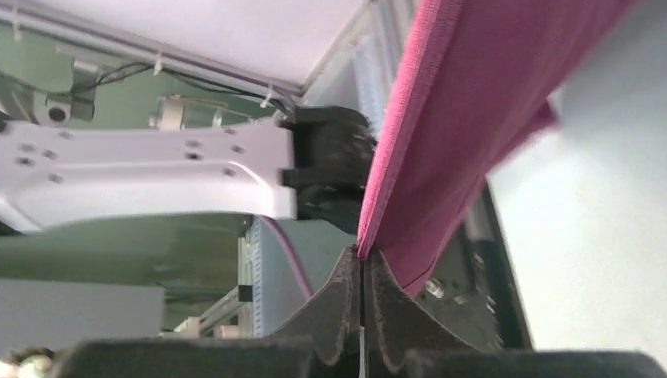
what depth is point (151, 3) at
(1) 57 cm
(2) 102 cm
(1) 57 cm
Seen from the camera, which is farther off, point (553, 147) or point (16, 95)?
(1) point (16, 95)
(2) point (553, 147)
(1) point (16, 95)
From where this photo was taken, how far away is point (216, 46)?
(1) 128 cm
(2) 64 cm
(2) 64 cm
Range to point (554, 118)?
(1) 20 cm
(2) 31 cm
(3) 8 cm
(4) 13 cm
(2) 31 cm
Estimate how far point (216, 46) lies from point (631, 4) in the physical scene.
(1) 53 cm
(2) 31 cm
(1) 53 cm
